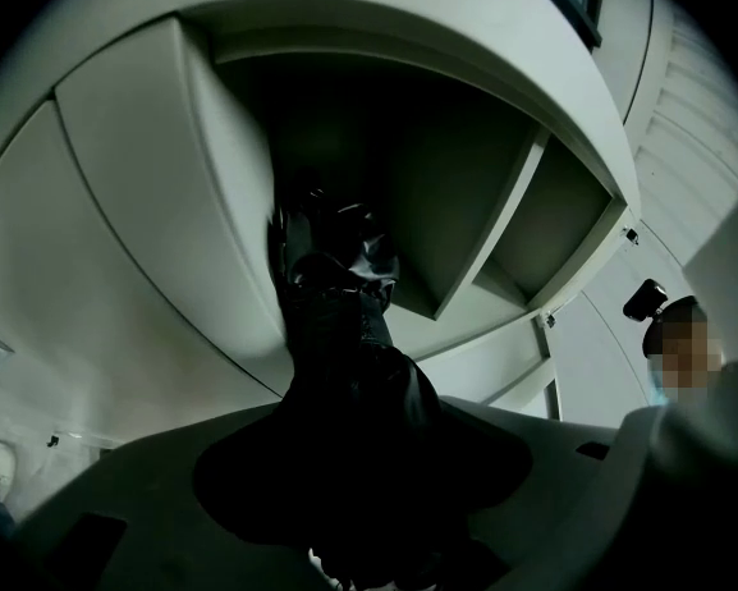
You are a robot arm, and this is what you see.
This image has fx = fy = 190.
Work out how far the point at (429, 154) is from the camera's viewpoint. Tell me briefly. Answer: The depth of the point at (429, 154) is 22.8 cm.
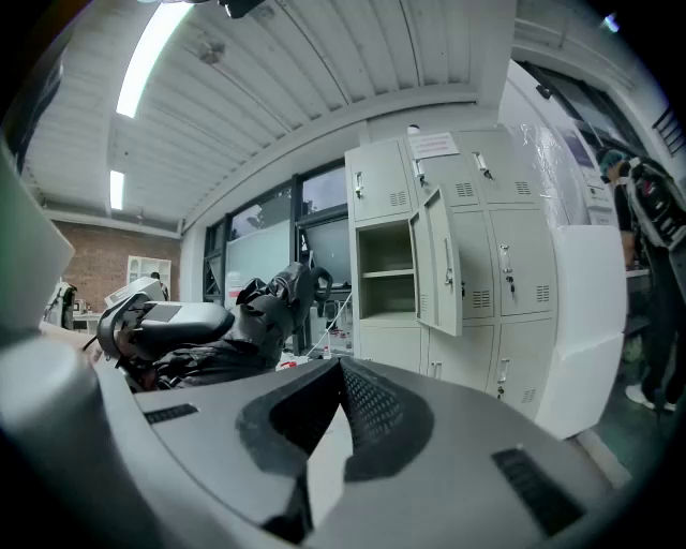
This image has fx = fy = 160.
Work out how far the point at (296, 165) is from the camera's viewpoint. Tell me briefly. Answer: The depth of the point at (296, 165) is 184.1 cm.
